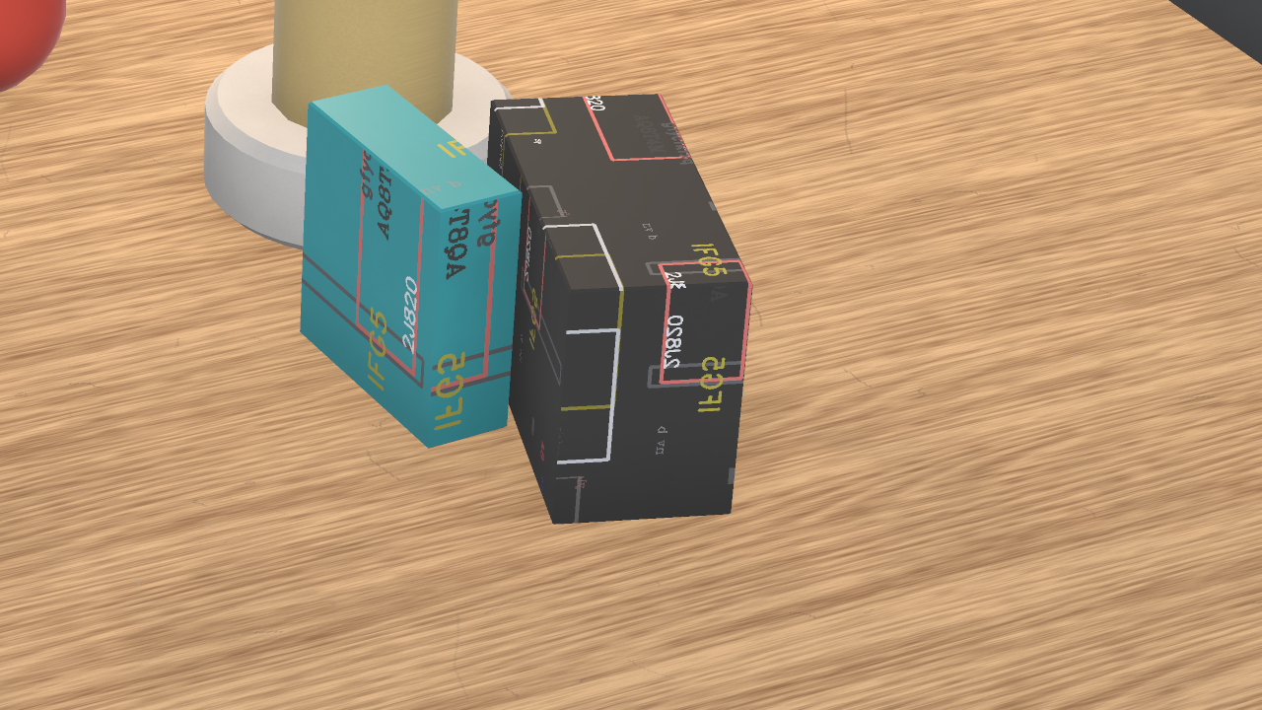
> So is the box at (x=621, y=311) further from the camera than 200 cm, would you say? (Y/N)
N.
> Checking: how far is pixel (x=530, y=460) from my camera right now? A rough figure will do.
The camera is 133 cm from pixel (x=530, y=460).
> Does pixel (x=372, y=432) fall at a range of less than 200 cm from the camera? (Y/N)
Y.
> What's the spatial distance between the box at (x=621, y=311) and pixel (x=720, y=202)? A rough figure will do.
Looks like 23 cm.
> distance from camera to pixel (x=347, y=53)? A rough figure will do.
About 142 cm.
> Looking at this photo, what's the depth of pixel (x=391, y=173)? A rough figure will do.
Close to 131 cm.
> Estimate depth: pixel (x=44, y=224). A rough figure will do.
Roughly 144 cm.
